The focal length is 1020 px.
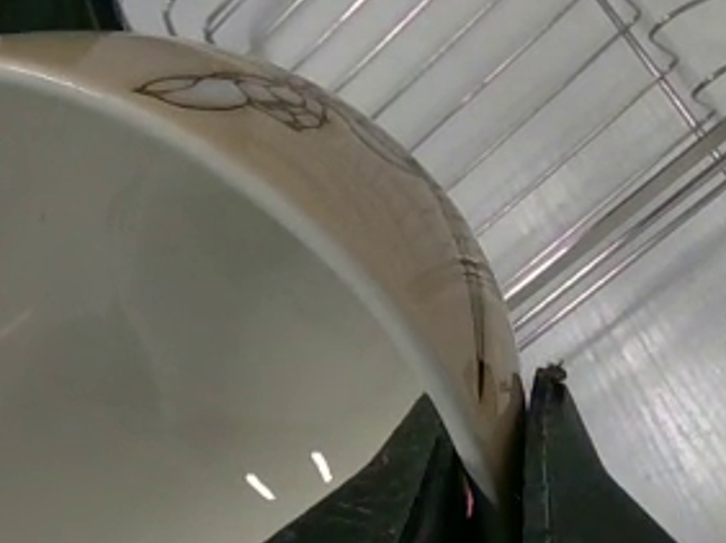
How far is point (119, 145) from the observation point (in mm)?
157

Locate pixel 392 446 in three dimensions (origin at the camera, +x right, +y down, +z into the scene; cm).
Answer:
(0.4, 1.9, 11.4)

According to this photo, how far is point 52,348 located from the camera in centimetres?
17.4

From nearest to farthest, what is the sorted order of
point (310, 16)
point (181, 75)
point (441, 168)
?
1. point (181, 75)
2. point (441, 168)
3. point (310, 16)

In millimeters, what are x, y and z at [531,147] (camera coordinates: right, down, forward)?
(83, -61, 494)

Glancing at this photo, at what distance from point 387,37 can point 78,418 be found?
412 millimetres

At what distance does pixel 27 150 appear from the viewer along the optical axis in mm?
151

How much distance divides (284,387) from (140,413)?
0.99 inches

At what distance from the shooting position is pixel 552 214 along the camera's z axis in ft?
1.578

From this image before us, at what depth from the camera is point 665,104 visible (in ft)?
1.486

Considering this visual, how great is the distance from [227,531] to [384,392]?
0.039 m

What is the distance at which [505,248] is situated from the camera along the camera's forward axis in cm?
49.4

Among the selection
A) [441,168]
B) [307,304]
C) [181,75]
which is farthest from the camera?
[441,168]

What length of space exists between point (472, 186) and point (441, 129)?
38 mm

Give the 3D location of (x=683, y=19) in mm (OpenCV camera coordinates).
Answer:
(148, -117, 453)

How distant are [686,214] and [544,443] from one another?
35.2 cm

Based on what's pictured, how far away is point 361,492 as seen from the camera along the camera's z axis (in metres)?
0.099

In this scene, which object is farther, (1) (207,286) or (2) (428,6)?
(2) (428,6)

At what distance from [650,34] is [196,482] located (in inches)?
14.00

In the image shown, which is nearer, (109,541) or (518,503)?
(518,503)

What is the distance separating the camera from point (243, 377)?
6.96 inches

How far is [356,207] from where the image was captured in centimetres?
11.5

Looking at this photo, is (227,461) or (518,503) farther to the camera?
(227,461)
